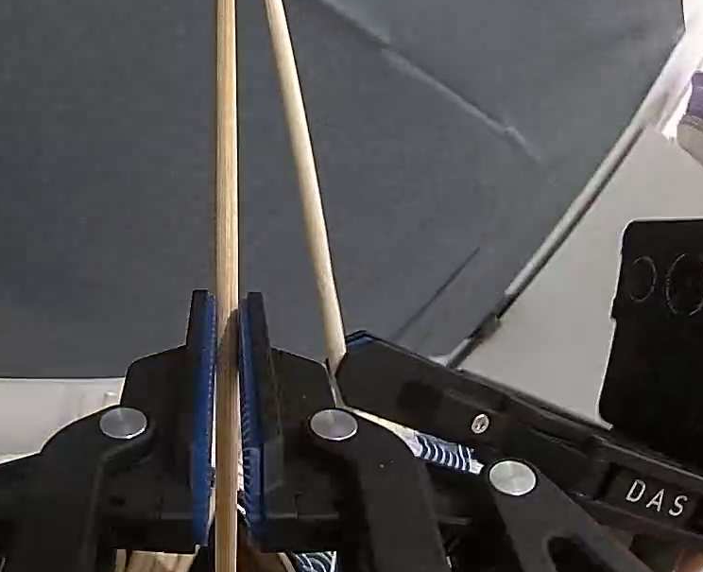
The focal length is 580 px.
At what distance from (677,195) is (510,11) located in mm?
581

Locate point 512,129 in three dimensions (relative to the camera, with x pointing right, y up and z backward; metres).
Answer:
(0.155, 0.139, -0.519)

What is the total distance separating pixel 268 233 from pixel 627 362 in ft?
0.83

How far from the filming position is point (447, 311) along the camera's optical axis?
764 millimetres

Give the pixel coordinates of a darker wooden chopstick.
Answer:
(226,166)

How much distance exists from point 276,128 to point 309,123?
0.081 ft

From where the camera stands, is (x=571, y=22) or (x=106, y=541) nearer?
(x=106, y=541)

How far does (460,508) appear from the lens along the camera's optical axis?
7.7cm

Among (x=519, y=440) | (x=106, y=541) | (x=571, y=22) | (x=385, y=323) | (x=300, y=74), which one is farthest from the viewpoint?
(x=385, y=323)

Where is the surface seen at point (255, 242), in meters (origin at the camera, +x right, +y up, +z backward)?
(-0.065, 0.029, -0.390)

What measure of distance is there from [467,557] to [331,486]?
22 mm

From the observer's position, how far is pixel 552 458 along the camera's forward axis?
0.461ft

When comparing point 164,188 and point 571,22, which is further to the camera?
point 571,22

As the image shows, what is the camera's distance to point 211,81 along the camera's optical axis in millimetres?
266

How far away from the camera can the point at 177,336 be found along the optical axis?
0.42 metres

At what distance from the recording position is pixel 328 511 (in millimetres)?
75

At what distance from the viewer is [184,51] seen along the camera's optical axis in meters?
0.24

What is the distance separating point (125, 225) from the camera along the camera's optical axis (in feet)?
0.99
